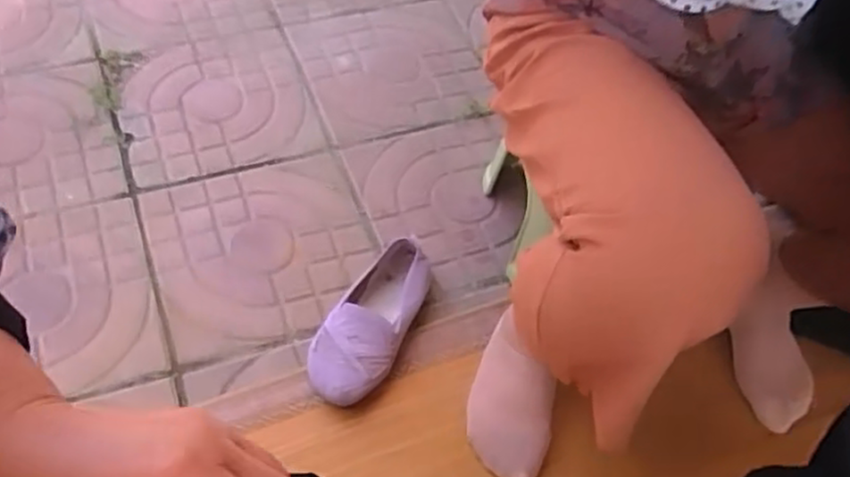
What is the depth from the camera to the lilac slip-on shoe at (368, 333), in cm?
91.3
